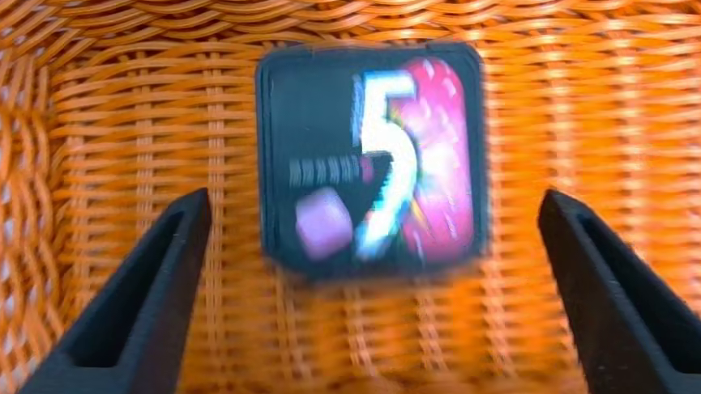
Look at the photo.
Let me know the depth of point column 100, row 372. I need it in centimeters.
Approximately 7 cm.

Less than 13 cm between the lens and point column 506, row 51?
No.

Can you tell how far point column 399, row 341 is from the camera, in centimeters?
Approximately 18 cm.

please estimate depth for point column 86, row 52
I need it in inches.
Approximately 7 in.

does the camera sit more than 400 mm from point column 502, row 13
No.

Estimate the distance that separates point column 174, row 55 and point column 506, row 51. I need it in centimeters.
Approximately 12 cm.

